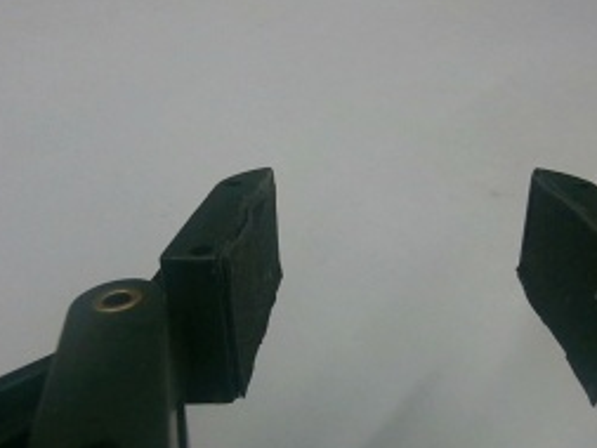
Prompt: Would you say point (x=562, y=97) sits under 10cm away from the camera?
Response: no

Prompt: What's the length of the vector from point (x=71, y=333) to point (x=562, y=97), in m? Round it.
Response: Estimated: 0.30m.

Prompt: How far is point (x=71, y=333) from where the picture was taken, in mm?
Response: It's roughly 74mm from the lens.

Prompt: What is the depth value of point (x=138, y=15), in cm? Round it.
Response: Estimated at 33cm.

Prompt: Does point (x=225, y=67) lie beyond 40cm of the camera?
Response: no

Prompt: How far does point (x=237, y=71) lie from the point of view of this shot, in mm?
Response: Maybe 290mm.

